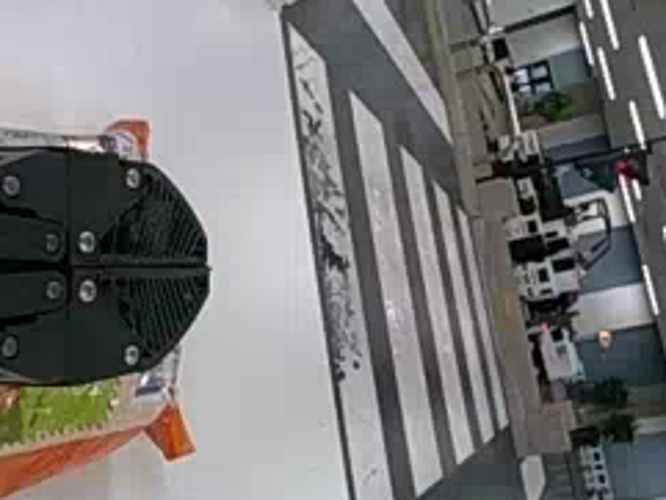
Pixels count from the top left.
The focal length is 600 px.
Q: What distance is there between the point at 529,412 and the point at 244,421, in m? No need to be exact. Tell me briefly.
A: Around 6.7 m, point to point.
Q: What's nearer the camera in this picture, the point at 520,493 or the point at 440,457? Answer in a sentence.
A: That's the point at 440,457.
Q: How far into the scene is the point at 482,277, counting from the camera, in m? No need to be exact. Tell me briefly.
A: Roughly 6.5 m.
